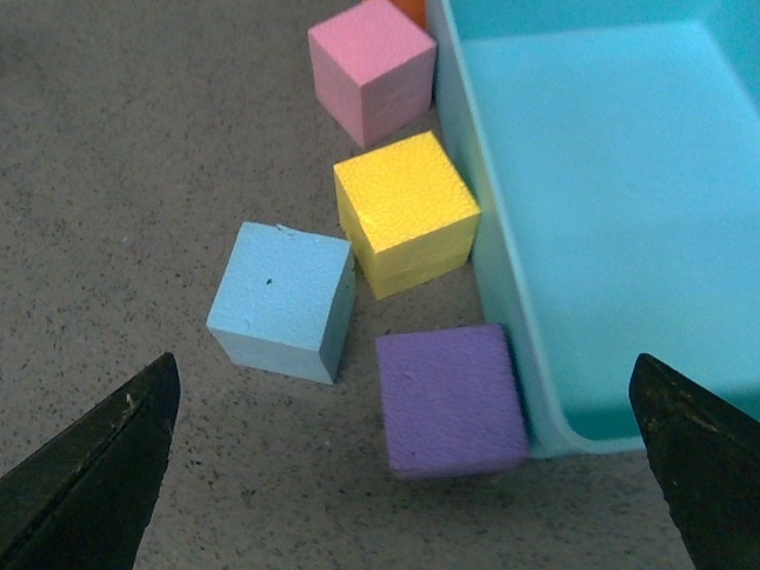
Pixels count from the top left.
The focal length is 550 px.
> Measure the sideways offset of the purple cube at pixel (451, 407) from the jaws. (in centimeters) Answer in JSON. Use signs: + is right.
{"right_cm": 3.4}
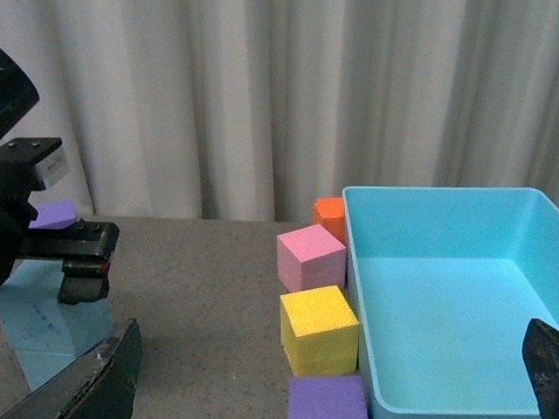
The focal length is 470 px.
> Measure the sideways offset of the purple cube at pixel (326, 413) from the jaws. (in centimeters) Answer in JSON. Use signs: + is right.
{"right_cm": 2.2}
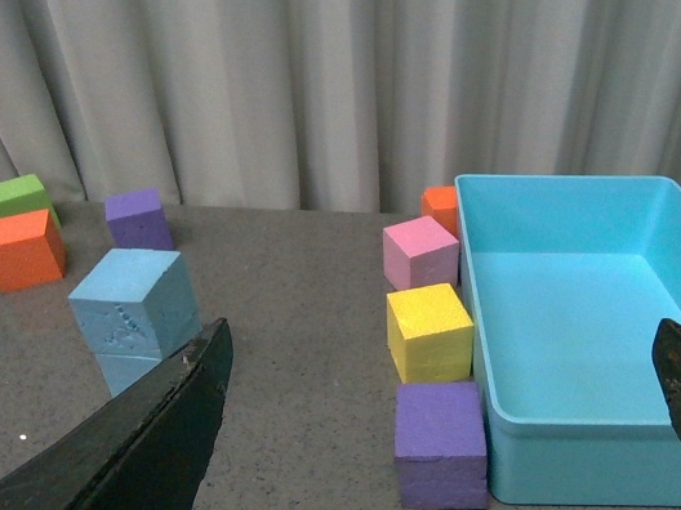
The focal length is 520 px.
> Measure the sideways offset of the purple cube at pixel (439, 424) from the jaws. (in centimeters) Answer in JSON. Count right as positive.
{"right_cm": 2.3}
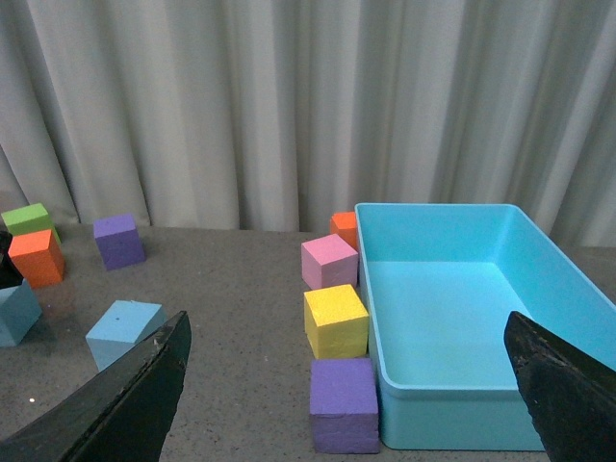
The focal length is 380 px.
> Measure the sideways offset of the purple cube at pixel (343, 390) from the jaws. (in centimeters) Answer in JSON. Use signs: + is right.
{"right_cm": 2.2}
